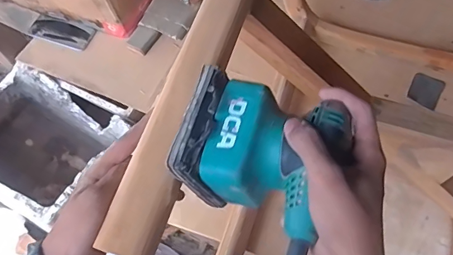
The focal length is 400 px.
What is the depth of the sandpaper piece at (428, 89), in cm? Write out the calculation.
Opposite edges: (410, 83), (440, 97)
Physical span ≈ 8.1 cm
Span in the image = √((440 − 410)² + (97 − 83)²) = 33 px
Depth = focal length × physical span / span in the image = 400 × 8.1 / 33 = 98.2 cm
